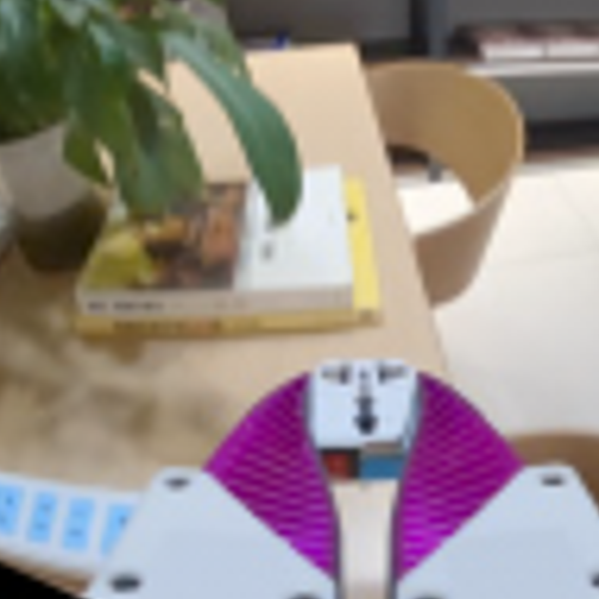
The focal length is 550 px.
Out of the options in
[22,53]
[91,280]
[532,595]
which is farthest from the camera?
[91,280]

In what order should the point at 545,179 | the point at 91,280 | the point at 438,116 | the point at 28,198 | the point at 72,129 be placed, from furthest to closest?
the point at 545,179
the point at 438,116
the point at 28,198
the point at 91,280
the point at 72,129

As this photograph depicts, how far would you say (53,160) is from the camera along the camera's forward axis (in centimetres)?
40.3

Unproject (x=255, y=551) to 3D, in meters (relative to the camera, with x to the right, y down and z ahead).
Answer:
(-0.009, 0.045, 0.090)

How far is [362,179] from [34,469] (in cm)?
38.2

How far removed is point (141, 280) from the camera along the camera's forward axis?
37.8 cm

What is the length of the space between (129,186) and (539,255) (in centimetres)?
140.1

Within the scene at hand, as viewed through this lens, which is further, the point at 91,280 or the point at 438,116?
the point at 438,116

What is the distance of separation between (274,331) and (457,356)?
3.118 ft

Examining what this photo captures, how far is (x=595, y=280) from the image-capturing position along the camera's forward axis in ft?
4.45

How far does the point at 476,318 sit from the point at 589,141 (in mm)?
1057

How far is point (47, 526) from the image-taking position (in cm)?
25.1

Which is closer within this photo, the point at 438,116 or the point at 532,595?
the point at 532,595

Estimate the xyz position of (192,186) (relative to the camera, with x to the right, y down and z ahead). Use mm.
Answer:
(-70, -71, 348)

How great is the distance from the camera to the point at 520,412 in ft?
3.62

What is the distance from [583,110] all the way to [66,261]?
216.9 centimetres

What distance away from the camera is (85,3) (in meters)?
0.21

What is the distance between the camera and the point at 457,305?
137.0 cm

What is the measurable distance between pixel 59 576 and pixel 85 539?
36 millimetres

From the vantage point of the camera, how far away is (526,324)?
1.29m

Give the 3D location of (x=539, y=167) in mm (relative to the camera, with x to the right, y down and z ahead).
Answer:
(854, -445, 1797)

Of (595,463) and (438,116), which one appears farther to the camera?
(438,116)

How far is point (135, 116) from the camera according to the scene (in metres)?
0.31
